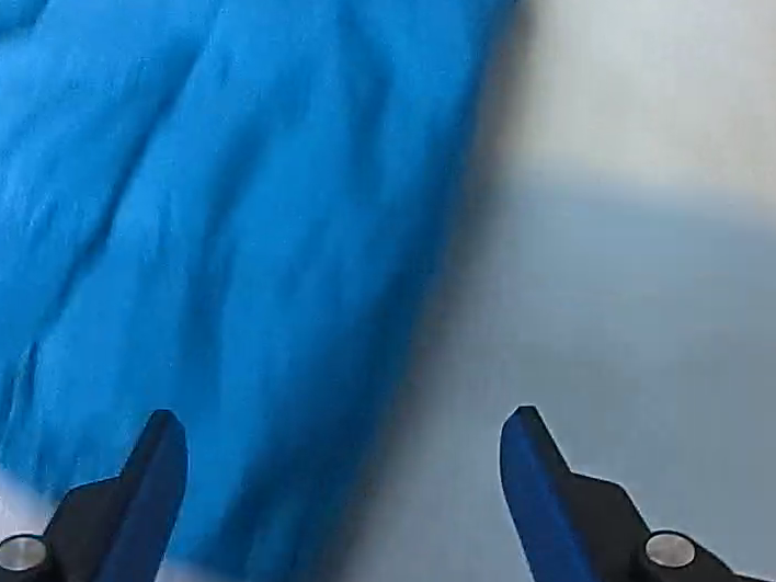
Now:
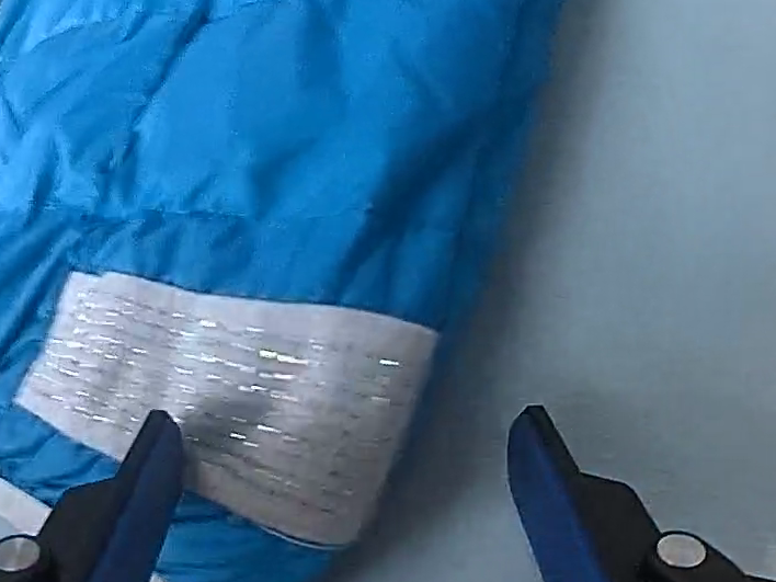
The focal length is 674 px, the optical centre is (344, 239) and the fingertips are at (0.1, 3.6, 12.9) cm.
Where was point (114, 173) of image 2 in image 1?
[16, 388]
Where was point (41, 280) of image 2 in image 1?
out of view
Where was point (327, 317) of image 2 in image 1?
[193, 572]
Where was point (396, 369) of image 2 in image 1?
out of view
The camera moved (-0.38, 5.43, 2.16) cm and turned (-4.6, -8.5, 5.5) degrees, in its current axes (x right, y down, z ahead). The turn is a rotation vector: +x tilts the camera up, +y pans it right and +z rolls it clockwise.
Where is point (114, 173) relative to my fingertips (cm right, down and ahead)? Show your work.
Same point in image 1: (16, 388)
Lens distortion: too large to triangulate
Estimated depth: about 16.8 cm
Right of the camera: about -6.0 cm
Down from the camera: about -1.7 cm
Offset = (right, down, depth) - fingertips = (-6.0, -1.7, 16.8) - (0.1, 3.6, 12.9) = (-6.1, -5.3, 3.9) cm
Would the fingertips close on that exact spot? no
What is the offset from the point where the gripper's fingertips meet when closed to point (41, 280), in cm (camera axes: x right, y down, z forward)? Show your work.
Same point in image 1: out of view, so can't triangulate
Estimated depth: about 16.7 cm
Right of the camera: about -8.1 cm
Down from the camera: about 1.1 cm
Offset = (right, down, depth) - fingertips = (-8.1, 1.1, 16.7) - (0.1, 3.6, 12.9) = (-8.2, -2.5, 3.8) cm
Would the fingertips close on that exact spot? no
